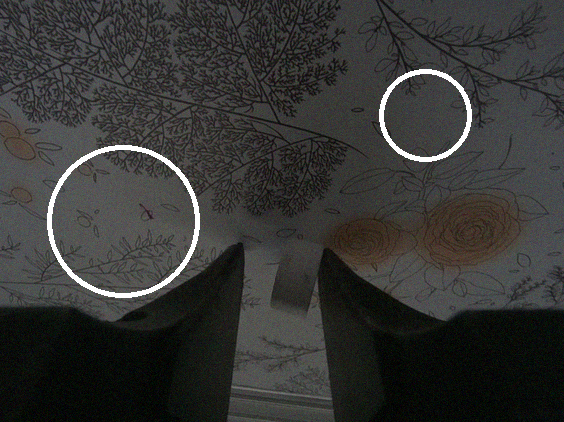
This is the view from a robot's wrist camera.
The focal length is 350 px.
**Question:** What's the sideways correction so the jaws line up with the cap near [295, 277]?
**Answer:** Right: 0.6 centimetres

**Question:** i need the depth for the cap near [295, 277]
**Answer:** 13.1 centimetres

